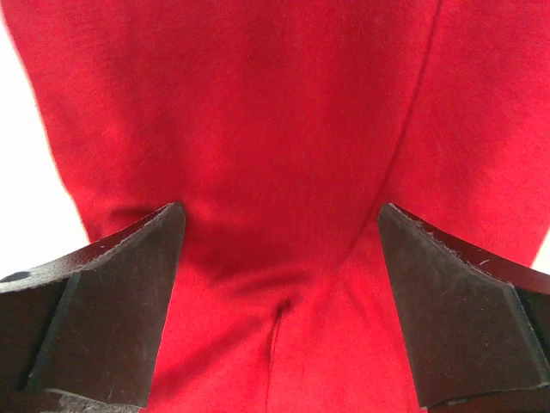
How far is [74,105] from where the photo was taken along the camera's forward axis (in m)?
0.136

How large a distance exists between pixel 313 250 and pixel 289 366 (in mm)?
73

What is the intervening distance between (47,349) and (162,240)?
60 millimetres

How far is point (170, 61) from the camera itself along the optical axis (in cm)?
12.7

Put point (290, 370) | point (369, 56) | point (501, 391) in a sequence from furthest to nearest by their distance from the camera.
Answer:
point (290, 370) → point (369, 56) → point (501, 391)

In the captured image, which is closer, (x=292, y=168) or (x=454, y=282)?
(x=454, y=282)

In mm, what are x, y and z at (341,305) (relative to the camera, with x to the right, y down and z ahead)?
(31, 47, 172)

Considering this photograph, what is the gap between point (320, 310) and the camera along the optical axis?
17.2cm

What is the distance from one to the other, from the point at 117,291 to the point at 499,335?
9.2cm

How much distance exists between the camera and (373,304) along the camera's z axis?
16.9 cm

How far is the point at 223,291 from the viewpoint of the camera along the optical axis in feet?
0.534

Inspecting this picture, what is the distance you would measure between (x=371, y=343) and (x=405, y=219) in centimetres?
9.1

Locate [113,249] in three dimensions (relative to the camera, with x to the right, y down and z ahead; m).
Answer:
(-0.047, 0.010, 0.091)

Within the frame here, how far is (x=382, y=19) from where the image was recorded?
0.397 ft

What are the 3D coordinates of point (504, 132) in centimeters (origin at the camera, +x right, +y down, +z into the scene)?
(9.4, -3.5, 13.7)

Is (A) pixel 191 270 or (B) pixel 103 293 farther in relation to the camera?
(A) pixel 191 270

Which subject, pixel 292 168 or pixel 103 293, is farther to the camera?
pixel 292 168

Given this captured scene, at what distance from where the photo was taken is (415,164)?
0.470 ft

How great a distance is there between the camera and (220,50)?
0.125 metres

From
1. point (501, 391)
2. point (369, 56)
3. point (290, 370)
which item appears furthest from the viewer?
point (290, 370)

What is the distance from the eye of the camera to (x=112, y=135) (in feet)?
0.460

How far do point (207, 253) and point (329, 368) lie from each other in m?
0.097

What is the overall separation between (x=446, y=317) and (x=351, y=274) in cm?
7.7
